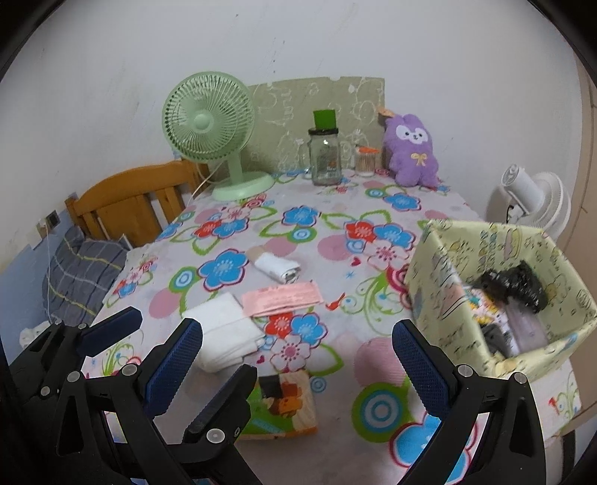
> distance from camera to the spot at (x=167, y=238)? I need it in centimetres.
43.8
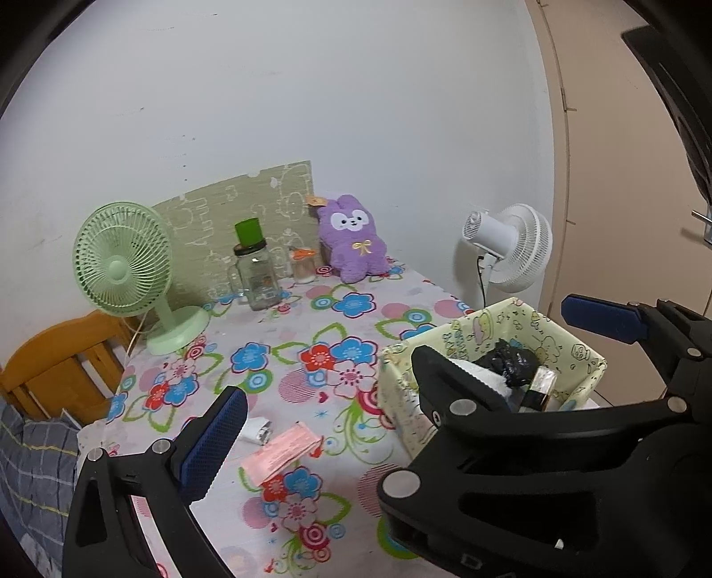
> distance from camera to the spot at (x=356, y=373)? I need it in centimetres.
37.7
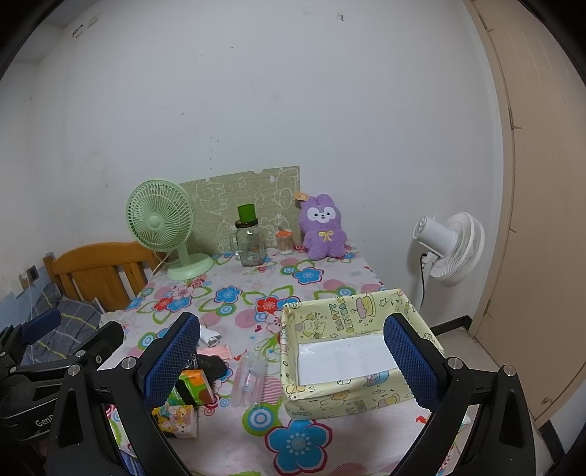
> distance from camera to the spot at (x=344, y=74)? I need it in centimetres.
60.2
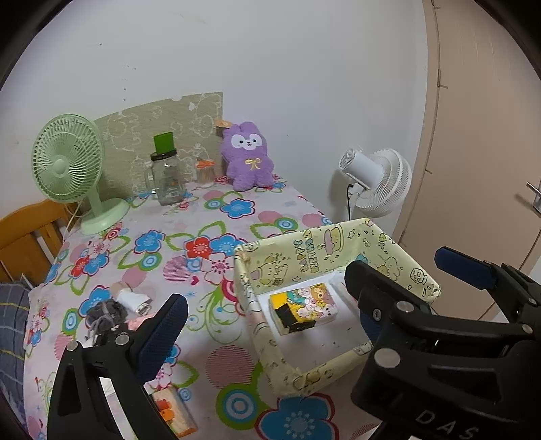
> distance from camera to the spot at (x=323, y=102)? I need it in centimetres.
63.8
